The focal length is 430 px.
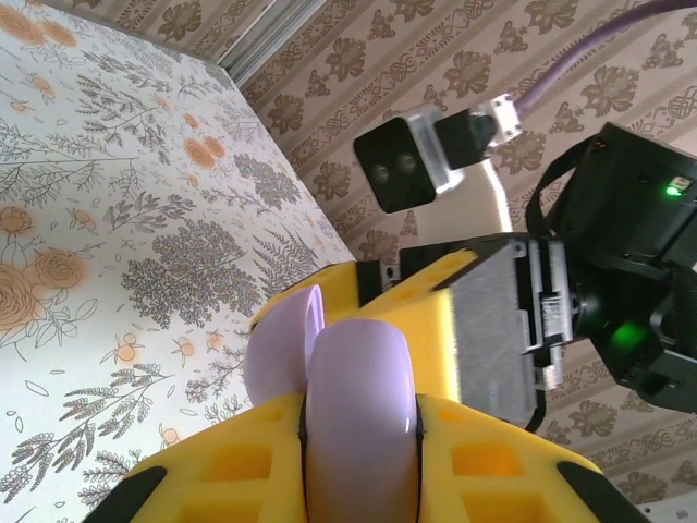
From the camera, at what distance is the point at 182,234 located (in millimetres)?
378

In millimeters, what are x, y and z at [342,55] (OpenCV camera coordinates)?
(-16, -334, 681)

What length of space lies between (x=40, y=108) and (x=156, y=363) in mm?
222

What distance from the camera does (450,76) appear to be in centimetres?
63.9

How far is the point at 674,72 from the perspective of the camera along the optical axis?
55.4cm

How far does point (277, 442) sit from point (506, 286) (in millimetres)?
95

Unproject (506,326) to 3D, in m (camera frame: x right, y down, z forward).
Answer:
(0.050, 0.021, 0.136)

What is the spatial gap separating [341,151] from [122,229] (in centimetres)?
44.9

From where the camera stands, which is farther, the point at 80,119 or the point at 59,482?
the point at 80,119

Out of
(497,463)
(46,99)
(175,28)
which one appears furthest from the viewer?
(175,28)

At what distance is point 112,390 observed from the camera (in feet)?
0.828

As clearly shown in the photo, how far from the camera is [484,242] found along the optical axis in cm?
15.9

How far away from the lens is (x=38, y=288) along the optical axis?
0.250m

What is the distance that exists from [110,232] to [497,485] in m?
0.331

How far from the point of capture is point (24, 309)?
237 mm

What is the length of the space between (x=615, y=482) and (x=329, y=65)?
0.821 metres

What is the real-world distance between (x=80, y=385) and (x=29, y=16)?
13.54 inches

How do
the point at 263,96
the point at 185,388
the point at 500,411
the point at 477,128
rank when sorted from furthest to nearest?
the point at 263,96, the point at 185,388, the point at 477,128, the point at 500,411

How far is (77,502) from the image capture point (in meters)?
0.208

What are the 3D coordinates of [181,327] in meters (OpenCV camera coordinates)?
(-0.129, 0.049, 0.320)

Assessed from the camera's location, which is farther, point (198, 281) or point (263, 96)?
point (263, 96)

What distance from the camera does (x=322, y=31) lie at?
2.242 ft

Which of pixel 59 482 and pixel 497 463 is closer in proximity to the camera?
pixel 497 463
